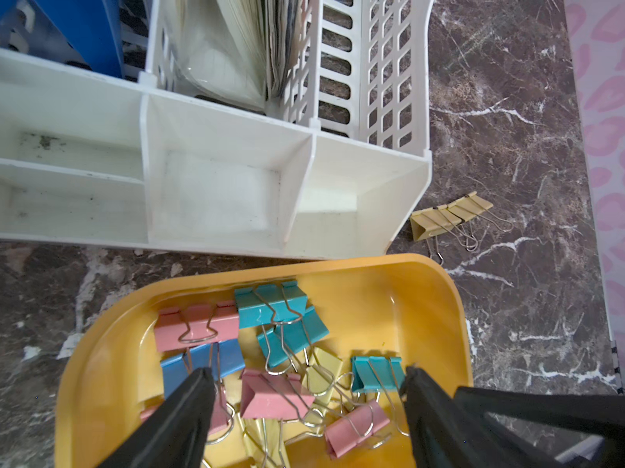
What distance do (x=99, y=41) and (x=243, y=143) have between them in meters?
0.087

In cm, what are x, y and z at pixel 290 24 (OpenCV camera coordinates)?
(-1.3, -11.6, 15.3)

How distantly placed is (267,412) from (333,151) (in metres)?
0.161

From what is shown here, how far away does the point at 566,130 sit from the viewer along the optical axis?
1.333 feet

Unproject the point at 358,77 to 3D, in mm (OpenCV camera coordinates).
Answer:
(45, -145, 260)

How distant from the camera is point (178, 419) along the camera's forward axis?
0.229 feet

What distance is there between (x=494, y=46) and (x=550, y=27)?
0.509ft

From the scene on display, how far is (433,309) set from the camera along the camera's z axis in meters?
0.217

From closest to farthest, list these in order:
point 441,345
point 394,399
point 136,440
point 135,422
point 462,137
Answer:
point 136,440 → point 135,422 → point 441,345 → point 394,399 → point 462,137

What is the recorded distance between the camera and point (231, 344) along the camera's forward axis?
183 millimetres

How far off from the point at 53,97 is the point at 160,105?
49 mm

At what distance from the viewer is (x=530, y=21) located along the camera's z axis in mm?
399

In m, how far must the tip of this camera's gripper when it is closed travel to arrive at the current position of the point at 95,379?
0.110

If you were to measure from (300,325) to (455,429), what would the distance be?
14.3 centimetres

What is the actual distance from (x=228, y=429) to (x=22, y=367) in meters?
0.131

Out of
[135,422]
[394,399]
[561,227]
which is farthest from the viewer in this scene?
[561,227]

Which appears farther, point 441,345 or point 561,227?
point 561,227

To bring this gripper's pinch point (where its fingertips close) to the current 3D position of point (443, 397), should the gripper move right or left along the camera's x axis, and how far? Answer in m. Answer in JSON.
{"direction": "right", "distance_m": 0.040}

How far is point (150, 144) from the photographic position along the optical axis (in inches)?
4.82

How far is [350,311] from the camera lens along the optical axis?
0.769ft

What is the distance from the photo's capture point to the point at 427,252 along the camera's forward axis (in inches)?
11.05

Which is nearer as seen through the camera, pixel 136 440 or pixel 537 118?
pixel 136 440

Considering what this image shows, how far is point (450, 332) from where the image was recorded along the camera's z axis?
20.7 cm

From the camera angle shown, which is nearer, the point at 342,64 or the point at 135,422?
the point at 135,422

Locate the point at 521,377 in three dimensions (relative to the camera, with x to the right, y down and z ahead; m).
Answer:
(0.248, 0.160, 0.316)

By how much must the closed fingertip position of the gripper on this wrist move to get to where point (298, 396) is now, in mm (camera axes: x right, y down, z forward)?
(-8, 54, 85)

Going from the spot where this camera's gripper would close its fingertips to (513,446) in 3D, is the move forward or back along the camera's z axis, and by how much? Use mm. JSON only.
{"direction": "forward", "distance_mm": 18}
